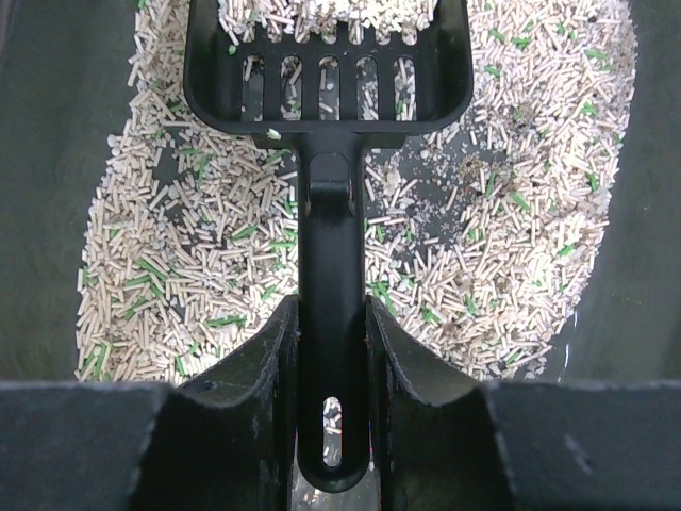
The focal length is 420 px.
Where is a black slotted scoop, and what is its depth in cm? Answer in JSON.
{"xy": [330, 148], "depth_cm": 13.9}
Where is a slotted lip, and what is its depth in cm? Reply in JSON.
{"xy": [396, 47], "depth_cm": 16.1}
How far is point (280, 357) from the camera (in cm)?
9.4
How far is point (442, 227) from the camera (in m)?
0.190
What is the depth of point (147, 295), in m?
0.176
